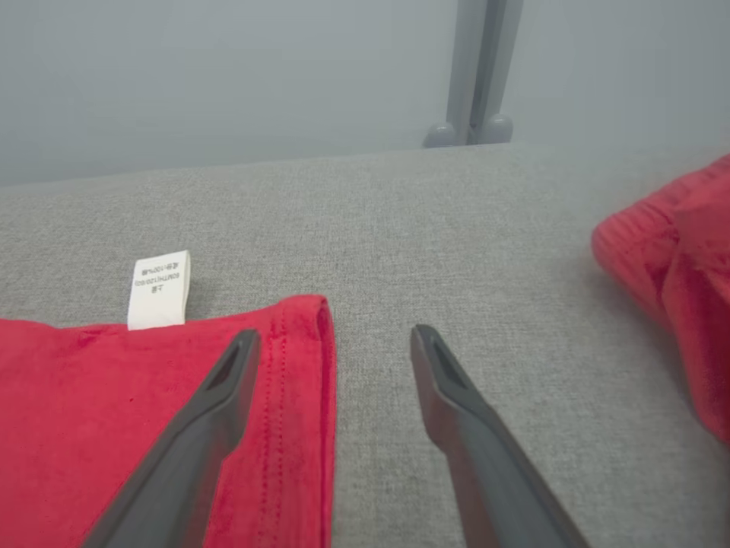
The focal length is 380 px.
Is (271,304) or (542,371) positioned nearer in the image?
(542,371)

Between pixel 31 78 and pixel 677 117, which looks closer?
pixel 31 78

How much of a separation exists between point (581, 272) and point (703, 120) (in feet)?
1.746

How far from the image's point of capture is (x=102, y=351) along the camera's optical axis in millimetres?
149

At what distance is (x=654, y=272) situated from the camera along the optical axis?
13.6cm

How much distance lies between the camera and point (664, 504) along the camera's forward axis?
4.29 inches

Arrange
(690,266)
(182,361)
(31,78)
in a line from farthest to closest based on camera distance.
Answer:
(31,78)
(182,361)
(690,266)

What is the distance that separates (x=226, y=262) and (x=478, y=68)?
427 millimetres

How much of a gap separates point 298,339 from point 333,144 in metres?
0.444

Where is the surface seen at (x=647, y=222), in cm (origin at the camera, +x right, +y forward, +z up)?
(10.1, 14.3, 1.8)

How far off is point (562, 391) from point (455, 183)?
0.137m

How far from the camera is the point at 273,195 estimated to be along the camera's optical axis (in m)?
0.232

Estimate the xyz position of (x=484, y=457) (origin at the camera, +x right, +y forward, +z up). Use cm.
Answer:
(2.1, 6.5, -3.2)

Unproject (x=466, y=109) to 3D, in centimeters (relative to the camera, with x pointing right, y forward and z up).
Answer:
(12.9, 51.2, 21.0)

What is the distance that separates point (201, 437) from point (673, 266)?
0.150 metres

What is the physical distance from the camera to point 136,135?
51.4 cm

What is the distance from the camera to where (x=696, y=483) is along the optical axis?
11.3cm

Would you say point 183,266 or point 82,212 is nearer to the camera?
point 183,266

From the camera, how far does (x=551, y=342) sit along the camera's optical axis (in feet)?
0.488

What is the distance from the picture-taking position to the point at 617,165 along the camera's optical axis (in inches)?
9.52

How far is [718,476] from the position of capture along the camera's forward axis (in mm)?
114

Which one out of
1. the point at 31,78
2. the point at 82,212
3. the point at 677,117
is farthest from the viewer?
the point at 677,117

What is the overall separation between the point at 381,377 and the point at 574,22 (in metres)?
0.491
